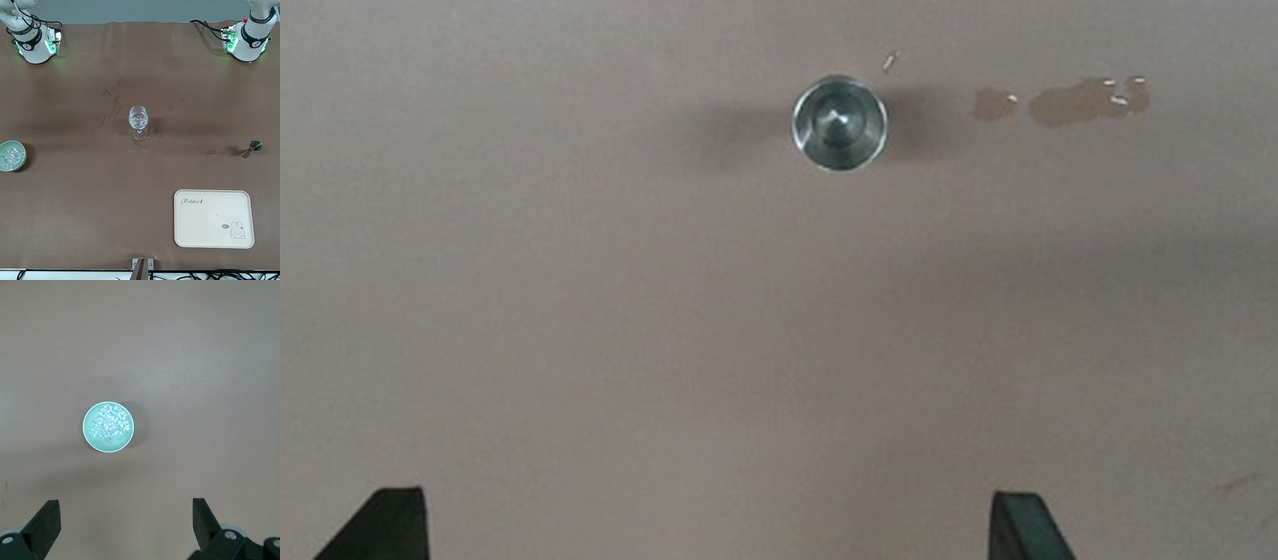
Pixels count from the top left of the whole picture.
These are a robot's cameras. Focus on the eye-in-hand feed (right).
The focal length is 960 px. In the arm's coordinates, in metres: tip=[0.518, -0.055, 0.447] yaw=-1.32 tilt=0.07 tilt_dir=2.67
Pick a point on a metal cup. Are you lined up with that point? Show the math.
Metal cup: at (841, 121)
Spot straight below the gripper: (785, 186)
Error right in the image: about 0.032 m
Error up in the image: about 0.049 m
Image right, in the arm's axes = (cos(yaw), sin(yaw)) = (cos(-1.32), sin(-1.32)) = (0.248, -0.969)
Image up, in the arm's axes = (-sin(yaw), cos(yaw)) = (0.969, 0.248)
Move = error right * image right + error up * image up = 0.032 * (0.248, -0.969) + 0.049 * (0.969, 0.248) = (0.055, -0.019) m
New position = tip + move = (0.518, -0.055) + (0.055, -0.019) = (0.573, -0.074) m
Length of the move = sqrt(0.055^2 + (-0.019)^2) = 0.058 m
Lined up (within 0.02 m)? 0.058 >= 0.02, so no
